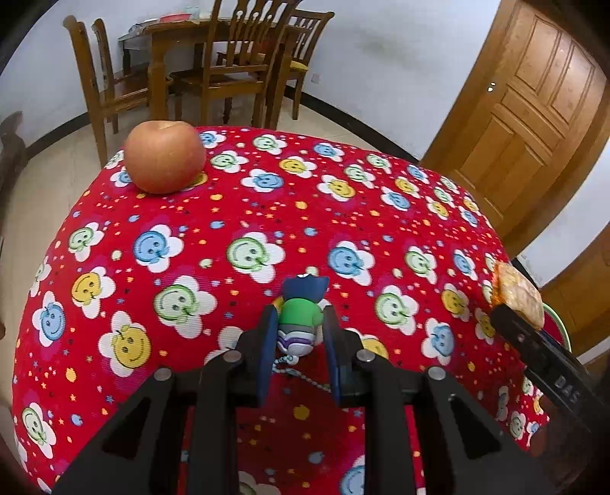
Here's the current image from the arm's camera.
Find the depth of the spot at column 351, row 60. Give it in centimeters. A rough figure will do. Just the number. 132
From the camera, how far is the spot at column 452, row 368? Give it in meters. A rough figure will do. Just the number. 0.14
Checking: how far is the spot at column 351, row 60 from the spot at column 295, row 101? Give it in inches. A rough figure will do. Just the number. 23
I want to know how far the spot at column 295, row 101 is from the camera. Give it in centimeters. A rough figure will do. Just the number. 146
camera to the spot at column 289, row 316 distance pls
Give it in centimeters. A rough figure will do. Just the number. 11
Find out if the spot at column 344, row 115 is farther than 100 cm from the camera yes
